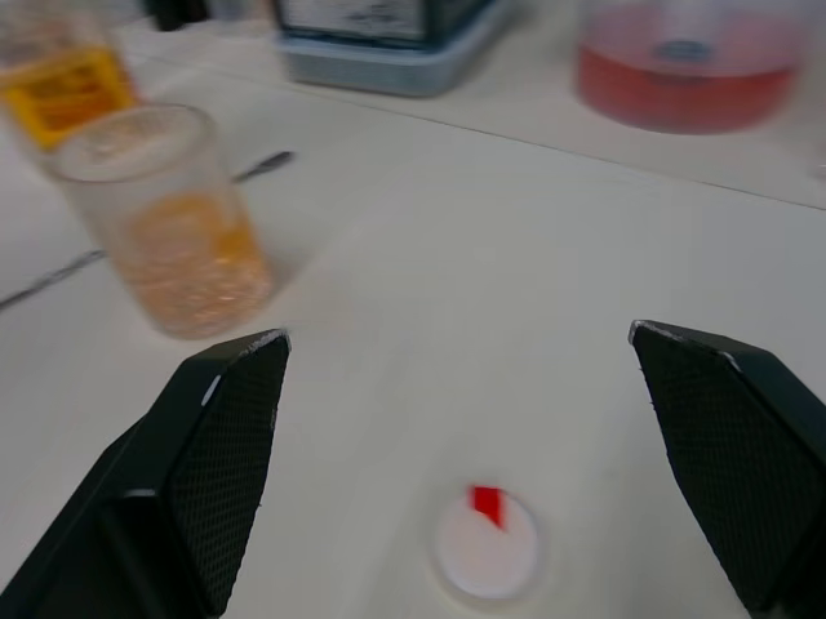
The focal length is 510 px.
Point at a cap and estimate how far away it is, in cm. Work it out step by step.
Location: (485, 547)
Edge pixels: (442, 511), (532, 578)
Span in pixels = √((532 − 442)² + (578 − 511)²) = 112 px
True span ≈ 3.8 cm
Distance = focal length × true span / span in pixels = 510 × 3.8 / 112 = 17.3 cm
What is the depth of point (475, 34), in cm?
45.1
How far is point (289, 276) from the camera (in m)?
0.289
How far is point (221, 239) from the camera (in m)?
0.237
